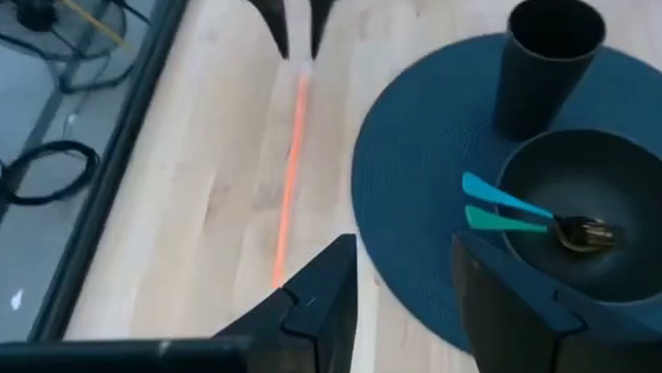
the spot at pixel (546, 158) camera depth = 0.35 m
closer to viewer the spot at pixel (63, 71) vs the spot at pixel (661, 46) = the spot at pixel (661, 46)
the spot at pixel (661, 46) to the spot at pixel (546, 158) dist = 0.25 m
far object the spot at pixel (41, 8) vs the spot at pixel (654, 323) = the spot at pixel (41, 8)
